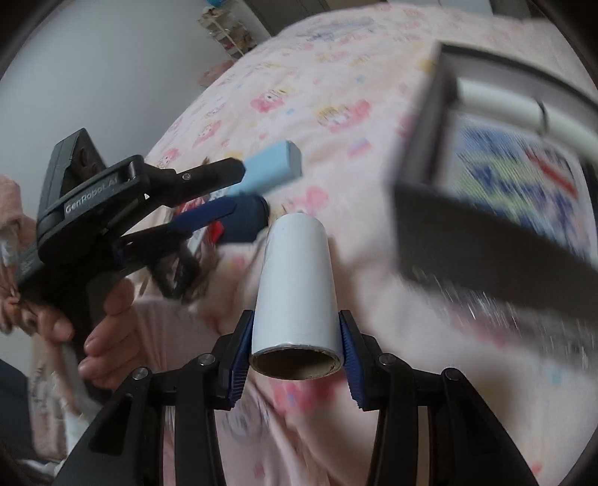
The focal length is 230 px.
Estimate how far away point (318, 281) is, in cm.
11.5
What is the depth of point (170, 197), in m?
0.121
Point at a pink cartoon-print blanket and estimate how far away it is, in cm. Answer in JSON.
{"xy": [337, 85], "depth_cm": 32.2}
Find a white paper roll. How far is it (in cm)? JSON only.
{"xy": [295, 341], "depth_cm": 8.6}
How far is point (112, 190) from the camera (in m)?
0.087
